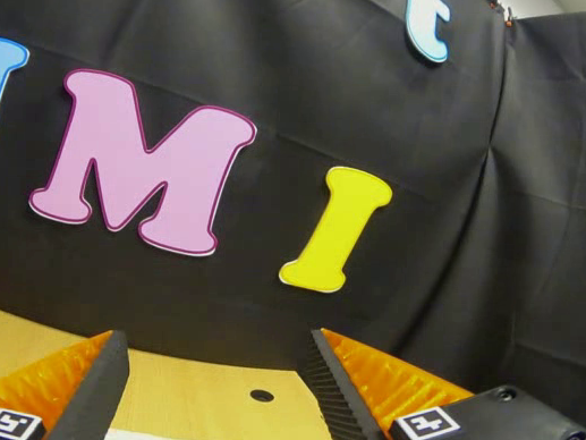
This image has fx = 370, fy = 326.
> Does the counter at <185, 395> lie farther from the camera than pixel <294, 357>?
no
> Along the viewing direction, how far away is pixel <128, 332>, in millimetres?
Looks like 678 mm.
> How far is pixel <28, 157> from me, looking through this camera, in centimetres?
Its depth is about 50.0 cm.
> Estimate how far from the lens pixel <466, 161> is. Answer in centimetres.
I'd say 87.9 cm.
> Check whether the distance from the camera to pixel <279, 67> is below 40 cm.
no
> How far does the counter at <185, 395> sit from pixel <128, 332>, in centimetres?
I get 19.8 cm.
